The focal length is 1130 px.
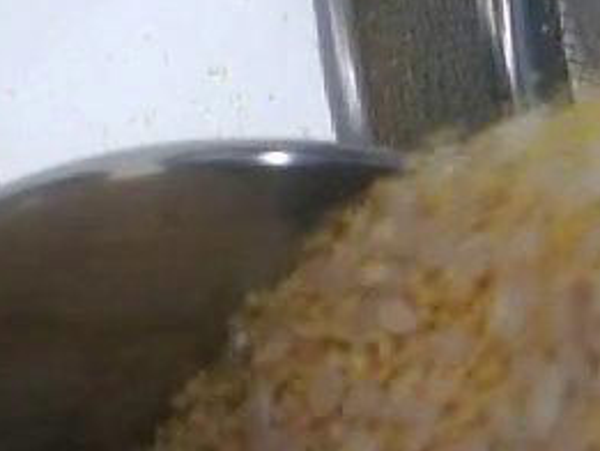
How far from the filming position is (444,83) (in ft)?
0.67

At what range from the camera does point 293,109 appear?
30.0 centimetres

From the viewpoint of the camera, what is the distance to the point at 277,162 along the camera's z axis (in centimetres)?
11.3

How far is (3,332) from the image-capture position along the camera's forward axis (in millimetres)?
105

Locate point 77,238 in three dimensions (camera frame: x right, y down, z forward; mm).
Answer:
(-21, 1, 108)

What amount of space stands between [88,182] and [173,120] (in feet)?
0.82

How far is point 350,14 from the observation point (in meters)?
0.20

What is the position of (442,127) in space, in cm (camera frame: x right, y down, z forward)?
(2.5, -1.7, 20.3)

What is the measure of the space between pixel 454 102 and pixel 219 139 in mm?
134

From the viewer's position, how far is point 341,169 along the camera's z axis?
0.11m

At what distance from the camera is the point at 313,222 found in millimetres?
114

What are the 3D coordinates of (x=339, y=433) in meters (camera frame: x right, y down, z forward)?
(0.003, 0.017, 0.093)

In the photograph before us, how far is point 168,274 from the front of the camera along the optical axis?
11.3 cm

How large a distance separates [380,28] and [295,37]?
97 millimetres

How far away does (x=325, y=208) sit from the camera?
114 millimetres
